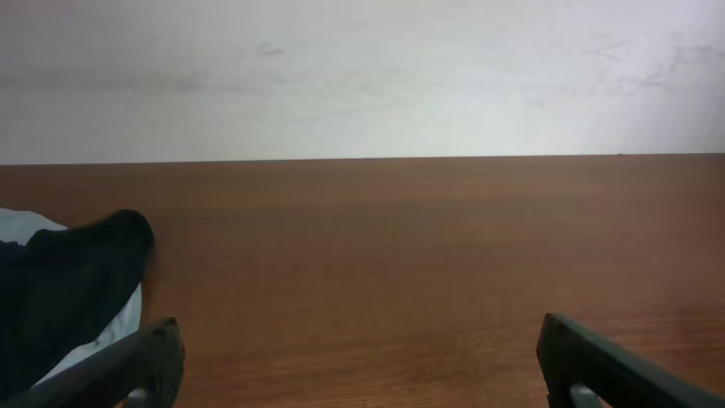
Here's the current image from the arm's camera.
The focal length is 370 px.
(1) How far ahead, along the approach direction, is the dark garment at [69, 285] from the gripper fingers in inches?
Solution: About 6.6 inches along the axis.
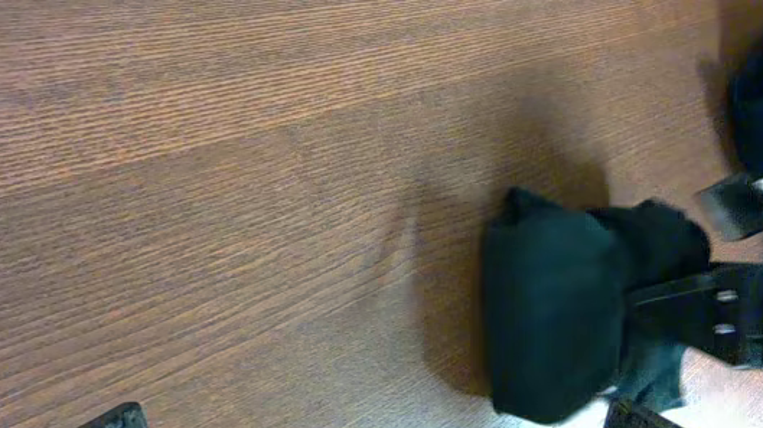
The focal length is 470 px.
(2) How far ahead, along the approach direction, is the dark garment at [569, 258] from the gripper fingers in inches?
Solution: About 7.7 inches along the axis.
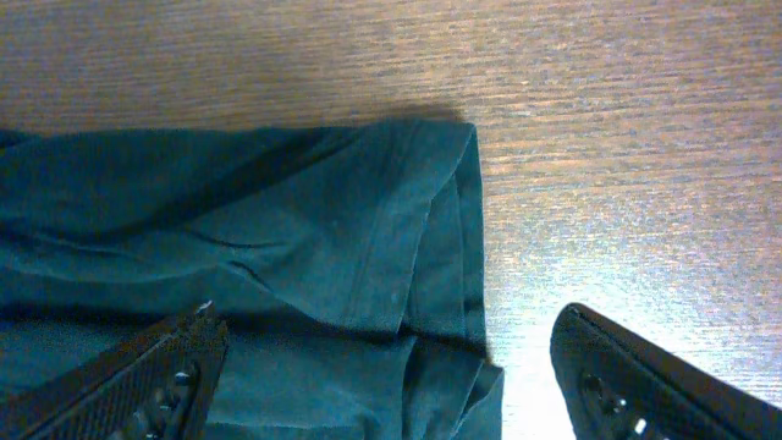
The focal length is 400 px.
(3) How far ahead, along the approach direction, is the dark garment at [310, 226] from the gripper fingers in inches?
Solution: About 3.3 inches along the axis.
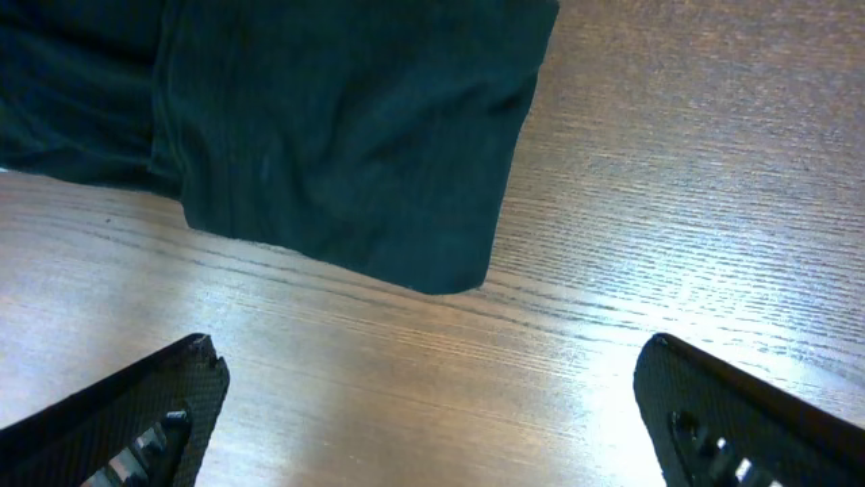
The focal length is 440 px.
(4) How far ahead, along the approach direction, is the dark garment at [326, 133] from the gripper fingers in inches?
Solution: About 4.4 inches along the axis.
